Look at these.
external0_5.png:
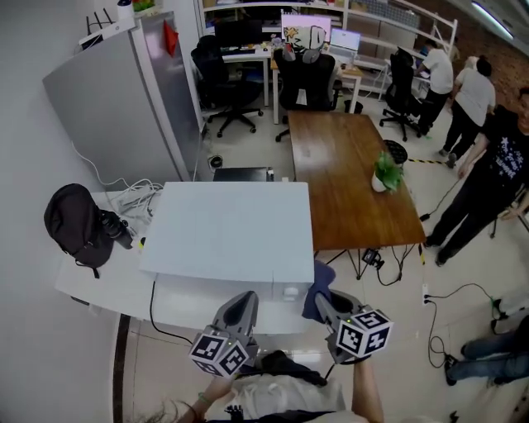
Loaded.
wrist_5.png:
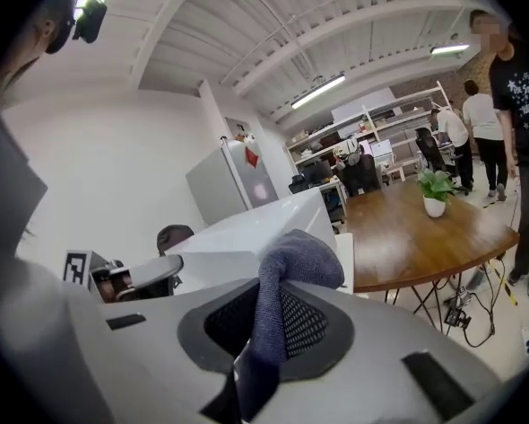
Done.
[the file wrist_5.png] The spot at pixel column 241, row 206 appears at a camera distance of 954 mm.
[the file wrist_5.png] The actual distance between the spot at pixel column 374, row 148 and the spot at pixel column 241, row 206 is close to 2468 mm.
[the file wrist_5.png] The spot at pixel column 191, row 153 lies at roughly 1290 mm from the camera.
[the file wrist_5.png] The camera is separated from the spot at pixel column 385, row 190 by 840 mm.
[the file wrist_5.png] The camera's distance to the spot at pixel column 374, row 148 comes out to 1796 mm.
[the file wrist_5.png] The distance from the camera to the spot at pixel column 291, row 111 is 3078 mm.
